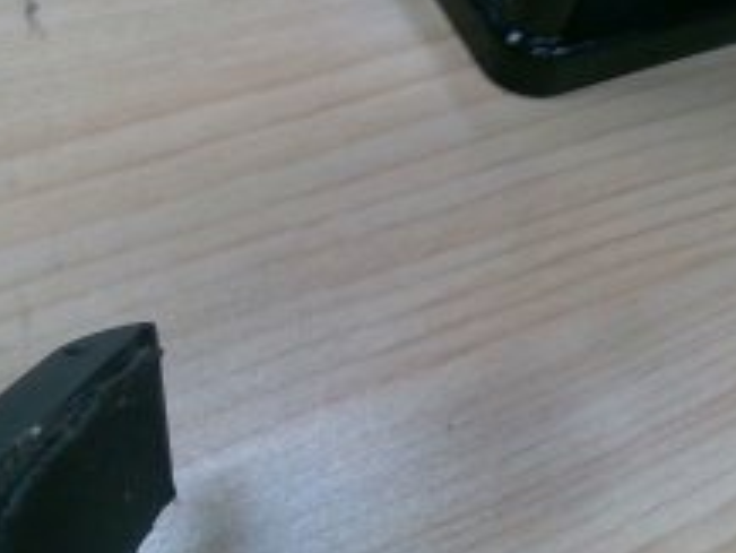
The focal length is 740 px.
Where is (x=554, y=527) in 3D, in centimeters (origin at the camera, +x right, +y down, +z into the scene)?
(3.1, 4.2, 11.9)

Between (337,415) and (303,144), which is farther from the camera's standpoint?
(303,144)

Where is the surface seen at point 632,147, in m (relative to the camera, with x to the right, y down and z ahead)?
(0.058, -0.028, 0.161)

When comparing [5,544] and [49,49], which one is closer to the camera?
[5,544]

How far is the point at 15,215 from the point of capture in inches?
5.81

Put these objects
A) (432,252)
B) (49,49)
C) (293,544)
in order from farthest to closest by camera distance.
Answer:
(49,49) > (432,252) > (293,544)

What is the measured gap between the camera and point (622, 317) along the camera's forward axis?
139 mm

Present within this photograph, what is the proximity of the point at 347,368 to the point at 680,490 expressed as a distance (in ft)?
0.203

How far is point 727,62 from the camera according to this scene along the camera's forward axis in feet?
0.572

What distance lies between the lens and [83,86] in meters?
0.165

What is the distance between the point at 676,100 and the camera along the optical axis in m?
0.168

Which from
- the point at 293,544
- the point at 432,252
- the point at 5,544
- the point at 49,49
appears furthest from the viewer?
the point at 49,49

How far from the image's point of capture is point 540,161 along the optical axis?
158mm

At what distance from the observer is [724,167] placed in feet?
0.520

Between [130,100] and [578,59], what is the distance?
9.8 centimetres

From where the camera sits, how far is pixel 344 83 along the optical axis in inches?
6.59

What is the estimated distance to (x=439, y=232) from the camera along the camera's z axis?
0.486 feet

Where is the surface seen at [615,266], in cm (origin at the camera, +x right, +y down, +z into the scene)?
(5.0, -0.2, 14.5)

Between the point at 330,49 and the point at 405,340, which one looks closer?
the point at 405,340

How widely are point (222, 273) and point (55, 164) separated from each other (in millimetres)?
43

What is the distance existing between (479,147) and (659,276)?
46 millimetres

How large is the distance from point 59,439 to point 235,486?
0.056m

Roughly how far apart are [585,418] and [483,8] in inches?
3.65
